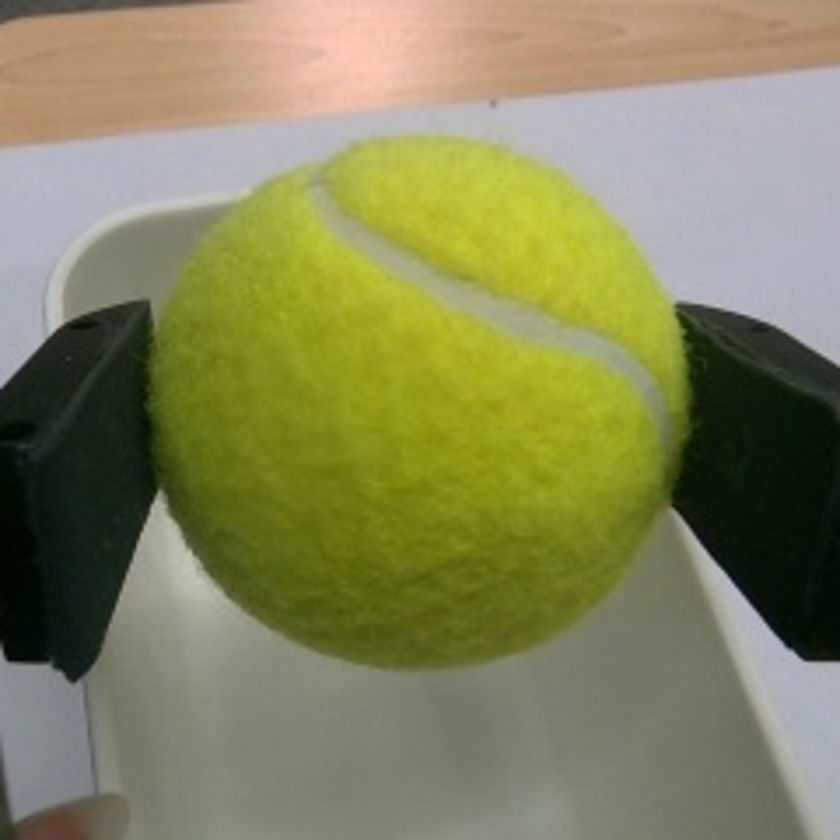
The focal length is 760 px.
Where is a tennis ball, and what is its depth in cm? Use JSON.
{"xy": [414, 393], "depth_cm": 6.4}
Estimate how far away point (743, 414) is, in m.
0.089
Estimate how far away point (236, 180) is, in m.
0.274
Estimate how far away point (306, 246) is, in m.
0.069
